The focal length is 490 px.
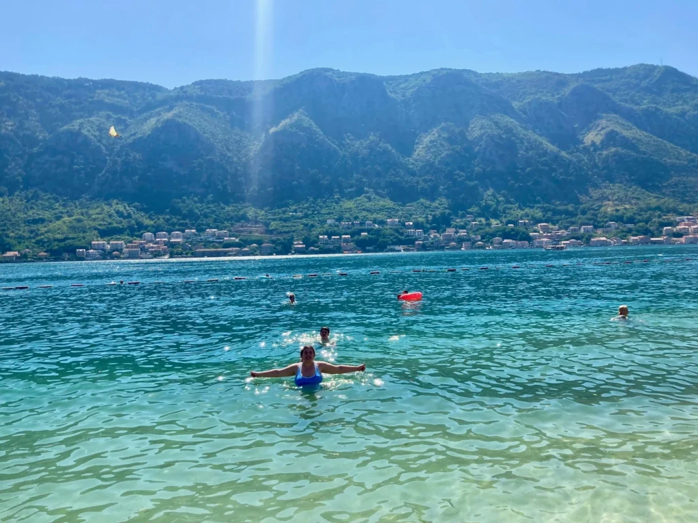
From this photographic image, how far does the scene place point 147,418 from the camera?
12579mm

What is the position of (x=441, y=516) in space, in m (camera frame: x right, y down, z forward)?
(1.47, 4.08, 7.80)

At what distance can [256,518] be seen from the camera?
7.84 meters

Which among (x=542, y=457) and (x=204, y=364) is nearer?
(x=542, y=457)

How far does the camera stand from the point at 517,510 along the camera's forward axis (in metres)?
7.88

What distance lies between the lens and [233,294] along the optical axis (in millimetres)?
49595

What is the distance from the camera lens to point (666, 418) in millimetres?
11508

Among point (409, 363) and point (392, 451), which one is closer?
point (392, 451)

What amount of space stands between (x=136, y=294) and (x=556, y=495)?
5161 centimetres

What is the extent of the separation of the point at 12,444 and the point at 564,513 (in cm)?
1162

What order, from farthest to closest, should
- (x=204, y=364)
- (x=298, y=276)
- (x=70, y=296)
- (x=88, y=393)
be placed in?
(x=298, y=276)
(x=70, y=296)
(x=204, y=364)
(x=88, y=393)

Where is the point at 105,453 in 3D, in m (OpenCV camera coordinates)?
(-5.23, 4.12, 10.45)

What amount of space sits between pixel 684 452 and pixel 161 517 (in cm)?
987

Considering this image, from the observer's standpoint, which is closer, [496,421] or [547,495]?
[547,495]

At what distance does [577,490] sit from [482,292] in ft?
117

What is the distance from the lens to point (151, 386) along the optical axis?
15610 millimetres

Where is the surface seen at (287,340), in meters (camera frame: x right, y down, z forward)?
(-2.95, 3.80, 23.47)

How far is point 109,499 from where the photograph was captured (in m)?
8.55

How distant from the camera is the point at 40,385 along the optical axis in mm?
16266

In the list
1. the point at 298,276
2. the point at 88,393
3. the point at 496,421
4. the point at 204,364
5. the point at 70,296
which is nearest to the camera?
the point at 496,421

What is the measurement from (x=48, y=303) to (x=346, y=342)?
3701 cm

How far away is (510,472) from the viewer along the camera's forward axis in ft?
29.7

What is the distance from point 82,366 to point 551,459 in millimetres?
17339
